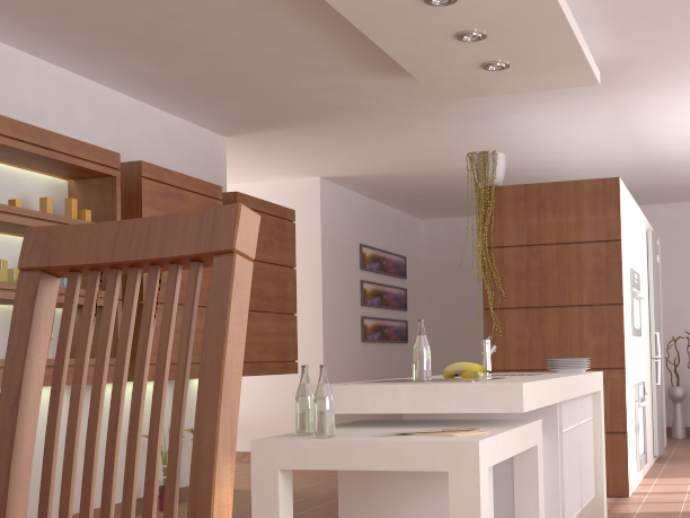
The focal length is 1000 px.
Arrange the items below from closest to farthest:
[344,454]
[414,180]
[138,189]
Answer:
[344,454] → [138,189] → [414,180]

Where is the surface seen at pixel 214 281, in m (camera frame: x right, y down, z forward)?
(-0.14, 0.02, 1.09)

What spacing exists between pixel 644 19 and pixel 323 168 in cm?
403

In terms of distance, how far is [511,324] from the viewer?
6.38 meters

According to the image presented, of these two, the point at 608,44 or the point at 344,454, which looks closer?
the point at 344,454

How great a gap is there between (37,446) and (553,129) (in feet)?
13.3

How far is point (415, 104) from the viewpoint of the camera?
21.0 ft

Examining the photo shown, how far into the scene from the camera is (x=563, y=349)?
625 centimetres

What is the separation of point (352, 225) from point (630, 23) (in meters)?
4.92

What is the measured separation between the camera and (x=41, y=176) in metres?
5.25

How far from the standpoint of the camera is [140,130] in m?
6.26

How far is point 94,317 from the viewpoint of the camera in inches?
47.2

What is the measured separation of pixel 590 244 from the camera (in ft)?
20.5

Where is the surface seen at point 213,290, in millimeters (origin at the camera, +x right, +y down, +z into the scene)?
(-140, 34, 1086)

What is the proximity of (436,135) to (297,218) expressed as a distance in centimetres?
202

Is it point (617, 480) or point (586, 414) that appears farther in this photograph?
point (617, 480)

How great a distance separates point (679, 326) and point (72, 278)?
10.0m

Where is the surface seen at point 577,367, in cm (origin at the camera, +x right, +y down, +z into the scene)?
(121, 56, 510)

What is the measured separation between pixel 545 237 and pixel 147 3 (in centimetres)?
294

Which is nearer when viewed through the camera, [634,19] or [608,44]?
[634,19]

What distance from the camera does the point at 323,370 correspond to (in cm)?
317

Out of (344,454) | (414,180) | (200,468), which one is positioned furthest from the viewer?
(414,180)

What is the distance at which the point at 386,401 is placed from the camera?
348cm
